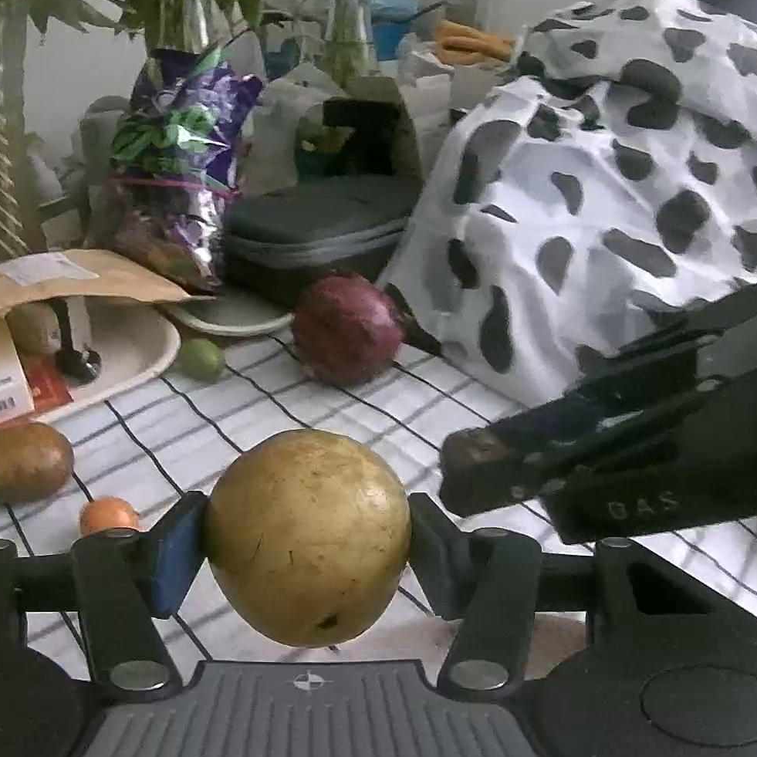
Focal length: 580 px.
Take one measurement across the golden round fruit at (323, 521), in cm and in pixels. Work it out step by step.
Real size ≈ 5.0 cm
Edges: (235, 611), (384, 461)
Size in pixels = √((384 − 235)² + (611 − 461)²) = 211 px
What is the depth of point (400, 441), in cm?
35.4
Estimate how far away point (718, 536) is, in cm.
27.5
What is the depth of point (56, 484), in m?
0.302
